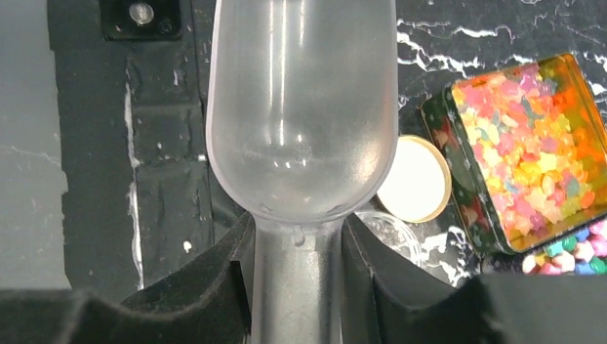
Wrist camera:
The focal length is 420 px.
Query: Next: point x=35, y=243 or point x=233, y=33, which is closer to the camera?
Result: point x=233, y=33
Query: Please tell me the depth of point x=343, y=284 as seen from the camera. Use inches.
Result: 4.0in
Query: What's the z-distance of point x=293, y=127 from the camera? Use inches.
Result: 5.3in
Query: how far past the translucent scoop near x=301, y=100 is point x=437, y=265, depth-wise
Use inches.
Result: 11.1in
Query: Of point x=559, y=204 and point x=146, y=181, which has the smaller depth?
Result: point x=146, y=181
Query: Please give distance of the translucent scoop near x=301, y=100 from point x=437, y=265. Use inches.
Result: 13.1in
